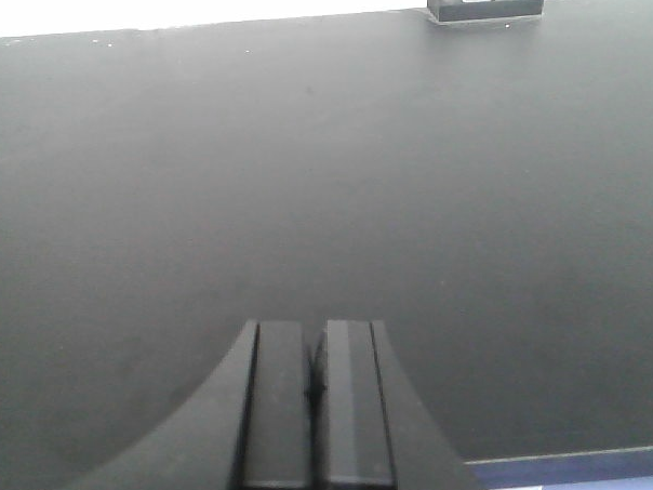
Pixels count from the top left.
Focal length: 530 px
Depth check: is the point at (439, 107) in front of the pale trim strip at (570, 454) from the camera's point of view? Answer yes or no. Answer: no
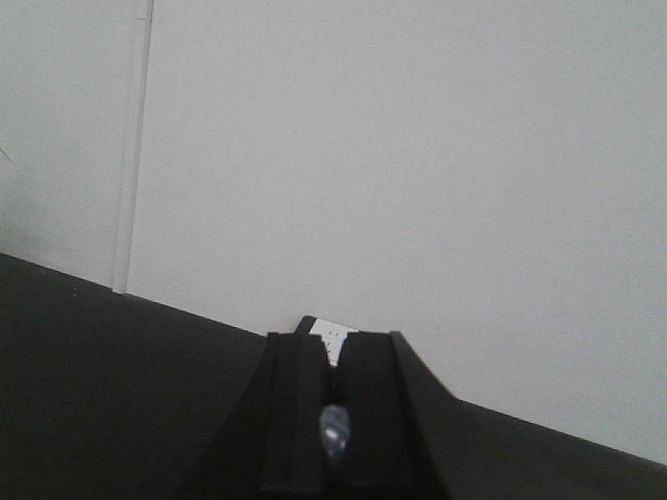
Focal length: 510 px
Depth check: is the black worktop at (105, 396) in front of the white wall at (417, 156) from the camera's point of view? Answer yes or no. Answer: yes
